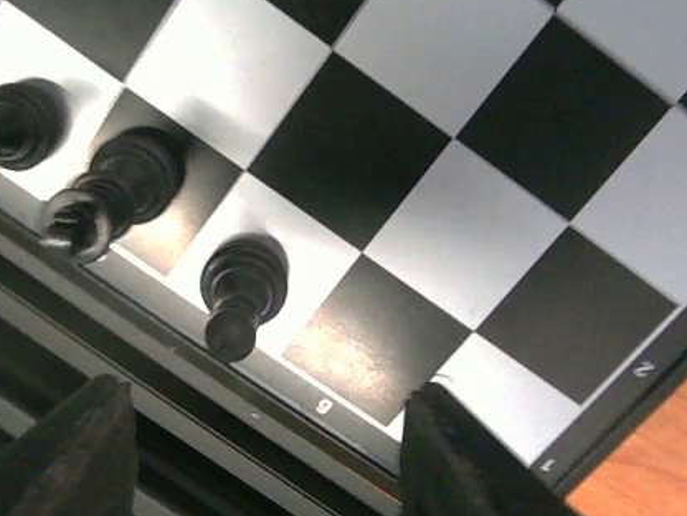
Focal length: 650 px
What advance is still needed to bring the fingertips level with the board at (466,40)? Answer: About 6.1 cm.
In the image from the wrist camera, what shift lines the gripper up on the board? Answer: Right: 3.8 cm, up: 4.2 cm.
